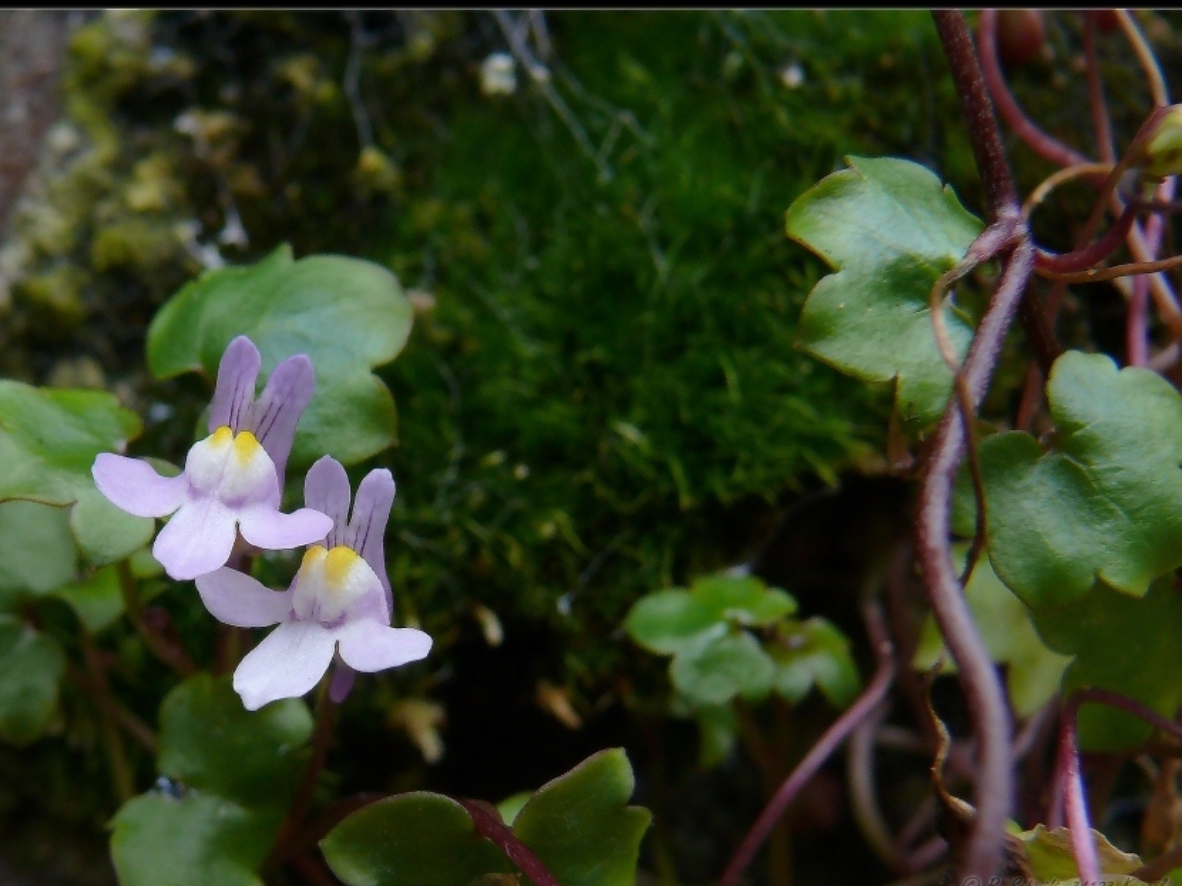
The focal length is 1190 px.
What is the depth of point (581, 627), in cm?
10.5
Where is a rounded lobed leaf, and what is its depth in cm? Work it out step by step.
Position in the image: (883, 278)
Endpoints: (869, 158), (907, 423)
Span in pixels = √((907 − 869)² + (423 − 158)²) = 268 px
Real span ≈ 1.7 cm
Distance from the camera = focal length × real span ÷ span in pixels = 1190 × 1.7 ÷ 268 = 7.5 cm
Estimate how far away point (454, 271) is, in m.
0.108
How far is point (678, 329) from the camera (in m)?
0.105
